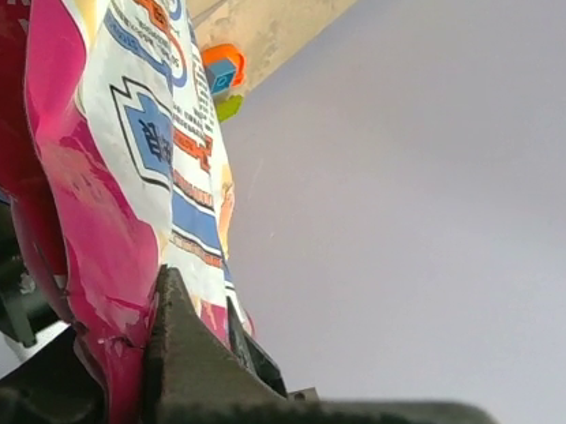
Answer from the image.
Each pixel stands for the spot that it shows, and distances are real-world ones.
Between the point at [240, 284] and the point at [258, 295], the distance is 2.7 cm.
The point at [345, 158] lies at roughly 80.9 cm from the camera.
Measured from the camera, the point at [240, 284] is 79.3 cm away.
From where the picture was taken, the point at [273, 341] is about 77.6 cm away.
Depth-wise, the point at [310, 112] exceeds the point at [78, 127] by 72.6 cm.
